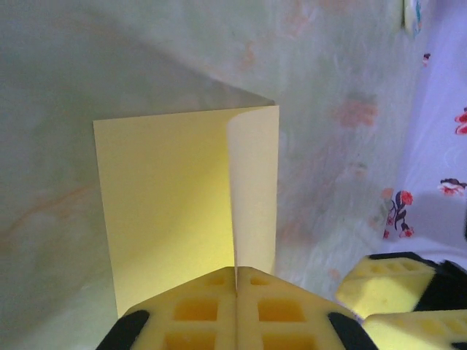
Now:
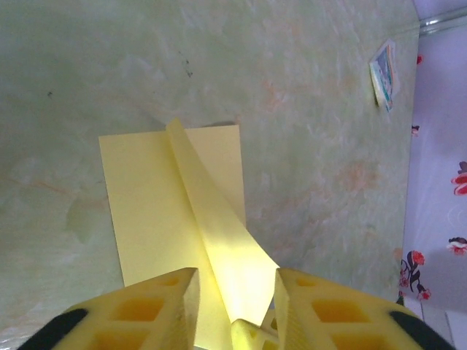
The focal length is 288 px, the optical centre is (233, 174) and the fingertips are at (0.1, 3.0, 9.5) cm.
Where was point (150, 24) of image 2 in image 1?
out of view
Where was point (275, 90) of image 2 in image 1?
[302, 1]
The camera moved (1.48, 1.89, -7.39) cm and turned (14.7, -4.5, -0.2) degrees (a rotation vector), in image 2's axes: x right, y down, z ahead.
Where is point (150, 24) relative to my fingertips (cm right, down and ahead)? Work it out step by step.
In image 1: out of view, so can't triangulate
Depth ≈ 15.5 cm
Right of the camera = (x − centre x) × depth / focal length = (150 − 233) × 15.5 / 288 = -4.5 cm
Down from the camera = (y − centre y) × depth / focal length = (24 − 174) × 15.5 / 288 = -8.1 cm
Offset = (right, down, depth) − fingertips = (-4.5, -8.1, 15.5) − (0.1, 3.0, 9.5) = (-4.6, -11.1, 6.0) cm
Between the fingers? no
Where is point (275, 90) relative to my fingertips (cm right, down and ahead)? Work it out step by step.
In image 1: (302, 1)
Lens distortion: small
Corrected for the turn = (302, 1) rotated by (-14.7, 4.5, 0.2) degrees = (318, 88)
Parallax in x = 318 − 275 = 43 px
Pixels from centre = 318 − 233 = 85 px
Depth = (focal length × move right − pixels from centre × move ahead) / parallax = (288 × 1.48 − 85 × (-7.39)) / 43 = (426.24 − (-628.15)) / 43 = 1054.39 / 43 = 24.5 cm
Right of the camera = (x − centre x) × depth / focal length = (275 − 233) × 24.5 / 288 = 3.6 cm
Down from the camera = (y − centre y) × depth / focal length = (90 − 174) × 24.5 / 288 = -7.1 cm
Offset = (right, down, depth) − fingertips = (3.6, -7.1, 24.5) − (0.1, 3.0, 9.5) = (3.5, -10.1, 15.0) cm
Between the fingers? no
